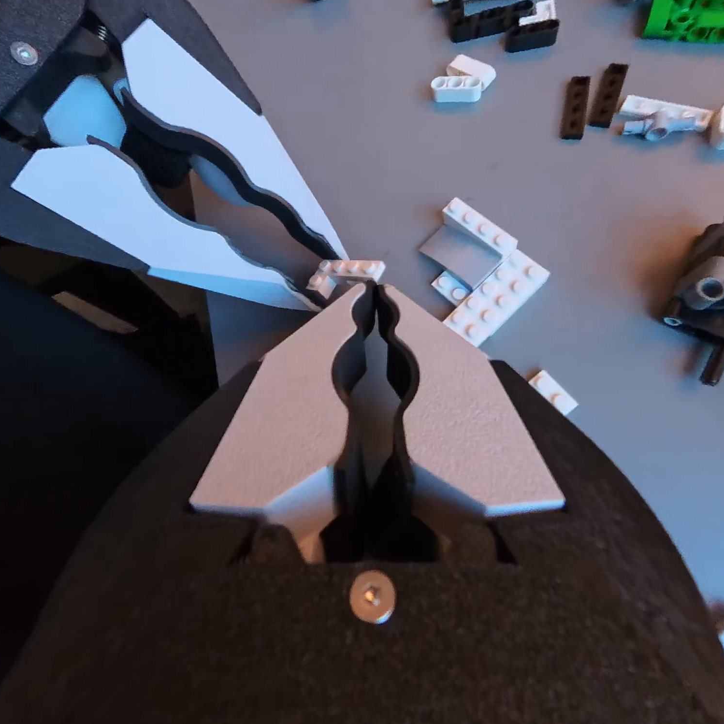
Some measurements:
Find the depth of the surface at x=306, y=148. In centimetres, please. 19.6
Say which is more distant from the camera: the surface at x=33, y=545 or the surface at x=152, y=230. surface at x=33, y=545
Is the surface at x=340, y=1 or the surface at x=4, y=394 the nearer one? surface at x=4, y=394
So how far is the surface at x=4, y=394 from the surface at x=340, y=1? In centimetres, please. 26.6
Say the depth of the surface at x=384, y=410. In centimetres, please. 15.5
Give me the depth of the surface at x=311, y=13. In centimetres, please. 21.8
